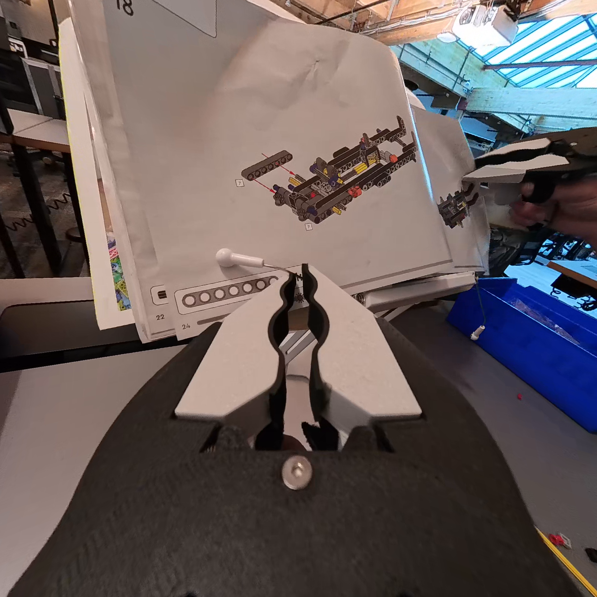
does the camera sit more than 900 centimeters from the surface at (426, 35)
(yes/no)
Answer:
no
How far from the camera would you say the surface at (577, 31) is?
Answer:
around 455.0 centimeters
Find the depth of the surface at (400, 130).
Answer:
around 20.4 centimeters
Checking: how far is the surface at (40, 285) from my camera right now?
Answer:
around 35.2 centimeters
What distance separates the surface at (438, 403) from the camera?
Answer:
around 6.6 centimeters
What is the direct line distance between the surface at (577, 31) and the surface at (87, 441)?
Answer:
around 842.9 centimeters
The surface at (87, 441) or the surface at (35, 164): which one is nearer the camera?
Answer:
the surface at (87, 441)
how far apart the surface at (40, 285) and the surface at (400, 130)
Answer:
around 48.4 centimeters
